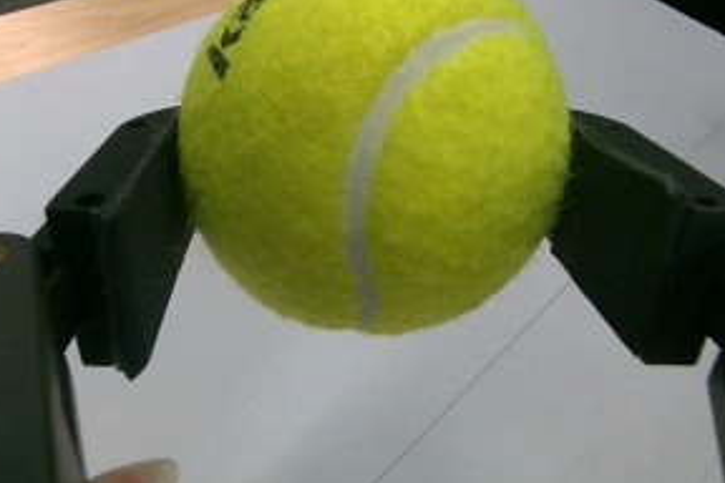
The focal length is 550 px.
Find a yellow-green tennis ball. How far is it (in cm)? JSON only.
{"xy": [373, 116], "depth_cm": 7.7}
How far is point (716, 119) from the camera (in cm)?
41.7
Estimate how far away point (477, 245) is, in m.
0.09
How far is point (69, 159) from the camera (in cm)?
29.5
